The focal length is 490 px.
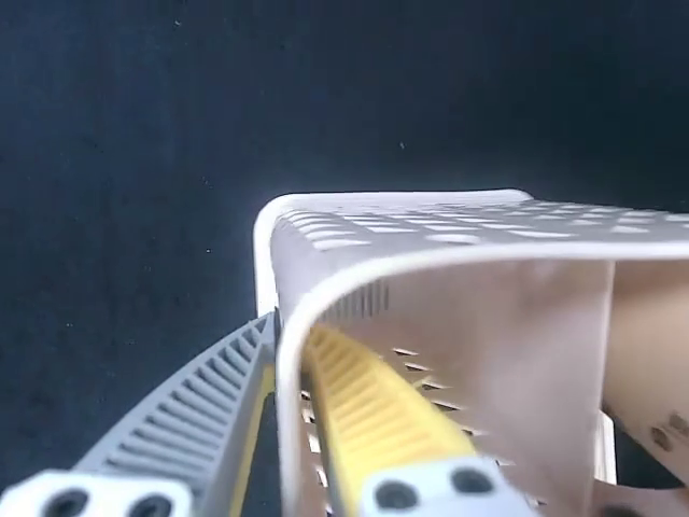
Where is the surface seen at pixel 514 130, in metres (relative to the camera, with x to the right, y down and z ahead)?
(0.093, -0.061, 0.250)

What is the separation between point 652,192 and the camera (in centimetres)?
25.1

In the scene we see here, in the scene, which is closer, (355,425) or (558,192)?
(355,425)

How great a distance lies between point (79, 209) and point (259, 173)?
96 mm

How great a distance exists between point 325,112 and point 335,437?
19.3cm

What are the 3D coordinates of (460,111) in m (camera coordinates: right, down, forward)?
(0.066, -0.071, 0.251)

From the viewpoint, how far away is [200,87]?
0.828ft

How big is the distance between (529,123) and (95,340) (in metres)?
0.250

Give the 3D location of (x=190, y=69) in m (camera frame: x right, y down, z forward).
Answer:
(-0.072, -0.093, 0.252)

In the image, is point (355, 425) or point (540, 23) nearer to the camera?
point (355, 425)

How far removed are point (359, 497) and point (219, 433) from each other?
0.029m

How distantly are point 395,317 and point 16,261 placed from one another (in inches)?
7.80

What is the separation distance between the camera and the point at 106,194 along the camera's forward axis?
25.5 cm

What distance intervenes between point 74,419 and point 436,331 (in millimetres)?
193

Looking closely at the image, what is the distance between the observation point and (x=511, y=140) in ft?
0.821

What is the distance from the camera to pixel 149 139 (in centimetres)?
25.3

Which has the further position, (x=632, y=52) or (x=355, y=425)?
(x=632, y=52)

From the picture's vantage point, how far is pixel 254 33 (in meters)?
0.251

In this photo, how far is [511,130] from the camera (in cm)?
25.0

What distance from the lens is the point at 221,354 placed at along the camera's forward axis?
11.5 centimetres

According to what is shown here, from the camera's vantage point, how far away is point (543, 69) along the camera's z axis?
0.819 ft
